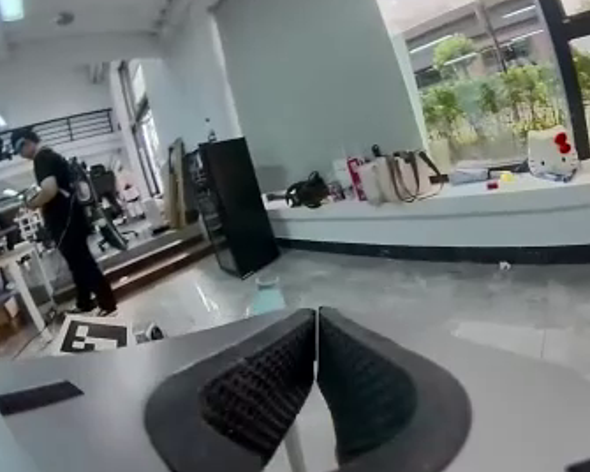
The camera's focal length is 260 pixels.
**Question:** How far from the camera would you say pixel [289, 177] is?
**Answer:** 8.1 ft.

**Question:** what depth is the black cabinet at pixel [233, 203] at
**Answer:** 7.1 ft.

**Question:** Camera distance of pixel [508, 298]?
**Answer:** 3.2 ft.

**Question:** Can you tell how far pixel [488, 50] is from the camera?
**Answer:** 3.3 ft.

